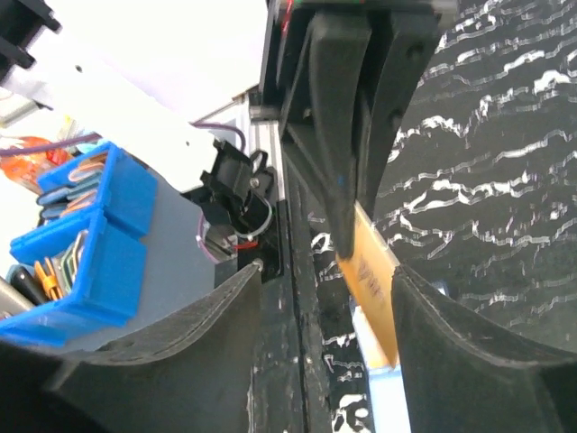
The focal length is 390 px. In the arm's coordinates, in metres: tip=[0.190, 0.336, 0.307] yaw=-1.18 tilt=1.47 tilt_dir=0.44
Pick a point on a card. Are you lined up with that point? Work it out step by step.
Card: at (371, 280)
Spot straight below the gripper: (366, 318)
Gap right in the image ≈ 0.008 m
Gap up in the image ≈ 0.014 m
Image right, in the arm's axes = (cos(yaw), sin(yaw)) = (cos(-1.18), sin(-1.18)) = (0.381, -0.925)
Image up, in the arm's axes = (-sin(yaw), cos(yaw)) = (0.925, 0.381)
Move = gap right · image right + gap up · image up = 0.008 · (0.381, -0.925) + 0.014 · (0.925, 0.381) = (0.016, -0.002) m
Target = tip + move = (0.190, 0.336) + (0.016, -0.002) = (0.206, 0.334) m
Distance to move = √(0.016² + (-0.002)²) = 0.016 m
Lined up (within 0.02 m)? 0.016 < 0.02, so yes
